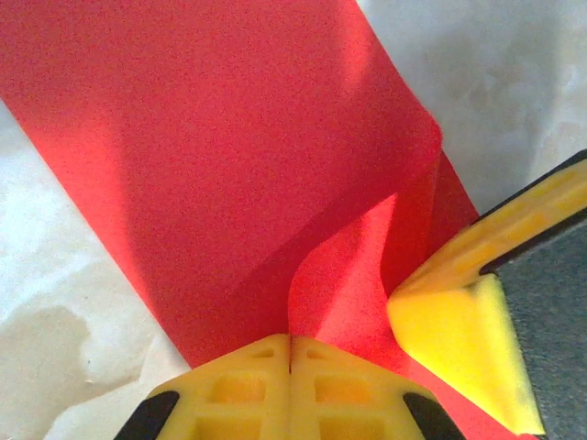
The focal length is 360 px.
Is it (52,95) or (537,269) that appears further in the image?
(52,95)

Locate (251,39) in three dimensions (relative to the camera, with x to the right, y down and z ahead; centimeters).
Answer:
(-1.0, -5.1, 9.9)

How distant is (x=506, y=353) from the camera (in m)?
0.07

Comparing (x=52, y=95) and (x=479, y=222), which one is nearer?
(x=52, y=95)

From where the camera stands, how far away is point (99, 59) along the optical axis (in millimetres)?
88

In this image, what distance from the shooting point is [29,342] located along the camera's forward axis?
0.08 m

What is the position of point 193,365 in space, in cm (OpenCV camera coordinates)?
(-2.3, 3.5, 8.9)

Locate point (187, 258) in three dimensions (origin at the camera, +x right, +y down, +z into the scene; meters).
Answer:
(-0.025, 0.009, 0.090)

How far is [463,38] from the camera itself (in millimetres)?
121

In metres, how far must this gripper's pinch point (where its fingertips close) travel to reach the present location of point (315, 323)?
0.01

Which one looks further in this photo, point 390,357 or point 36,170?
point 390,357

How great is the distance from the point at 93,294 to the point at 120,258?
10 millimetres

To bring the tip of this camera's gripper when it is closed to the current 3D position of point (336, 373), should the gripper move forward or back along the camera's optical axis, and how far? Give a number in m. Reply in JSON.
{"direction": "back", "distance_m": 0.022}

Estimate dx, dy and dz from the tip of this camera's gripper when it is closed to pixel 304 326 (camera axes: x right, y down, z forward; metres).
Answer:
(0.004, -0.006, 0.004)

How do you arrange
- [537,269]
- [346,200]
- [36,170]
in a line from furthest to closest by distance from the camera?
[346,200], [36,170], [537,269]

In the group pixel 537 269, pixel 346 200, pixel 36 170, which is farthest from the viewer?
pixel 346 200

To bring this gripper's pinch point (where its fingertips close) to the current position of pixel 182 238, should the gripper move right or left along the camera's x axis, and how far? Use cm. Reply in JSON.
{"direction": "left", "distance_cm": 2.7}

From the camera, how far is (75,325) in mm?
82

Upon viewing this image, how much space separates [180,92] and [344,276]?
0.217 feet

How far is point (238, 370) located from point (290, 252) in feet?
0.12

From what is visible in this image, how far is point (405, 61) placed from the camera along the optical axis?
11.4cm

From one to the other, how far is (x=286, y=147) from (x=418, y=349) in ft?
0.21

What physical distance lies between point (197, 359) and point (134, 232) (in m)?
0.04

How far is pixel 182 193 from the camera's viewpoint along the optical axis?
0.299 feet

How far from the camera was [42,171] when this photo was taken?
0.08m

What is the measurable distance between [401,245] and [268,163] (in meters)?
0.05

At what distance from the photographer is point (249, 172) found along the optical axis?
9.6 cm
